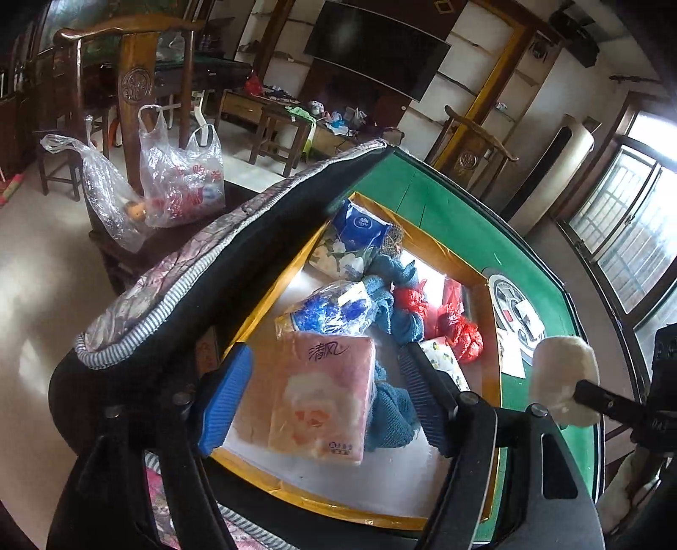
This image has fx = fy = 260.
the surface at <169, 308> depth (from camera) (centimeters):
16.3
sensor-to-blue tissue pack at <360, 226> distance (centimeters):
23.9
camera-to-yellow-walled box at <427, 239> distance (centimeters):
32.1
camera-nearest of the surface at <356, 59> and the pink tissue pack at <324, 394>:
pink tissue pack at <324, 394>
